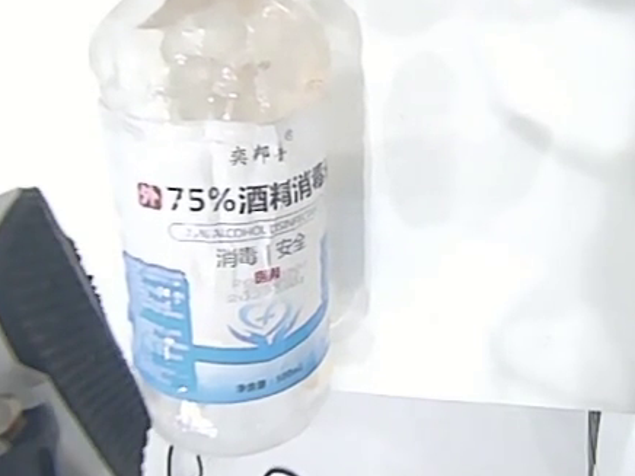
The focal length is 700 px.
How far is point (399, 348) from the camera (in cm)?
27.2
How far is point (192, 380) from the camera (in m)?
0.212
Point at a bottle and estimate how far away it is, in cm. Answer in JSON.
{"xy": [208, 66], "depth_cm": 18.1}
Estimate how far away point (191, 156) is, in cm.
18.4
